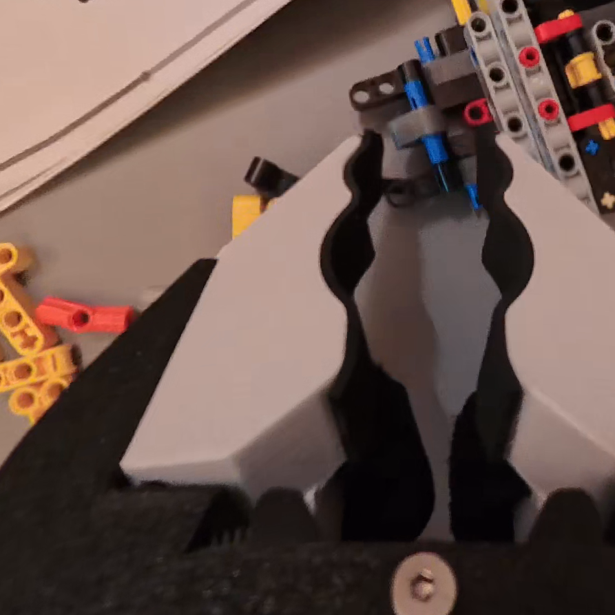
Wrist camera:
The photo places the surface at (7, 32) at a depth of 7 inches.
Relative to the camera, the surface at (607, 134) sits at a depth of 6 inches.
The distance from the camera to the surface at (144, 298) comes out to 7 inches.
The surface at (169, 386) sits 3 inches from the camera.
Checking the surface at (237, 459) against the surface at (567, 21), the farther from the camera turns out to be the surface at (567, 21).
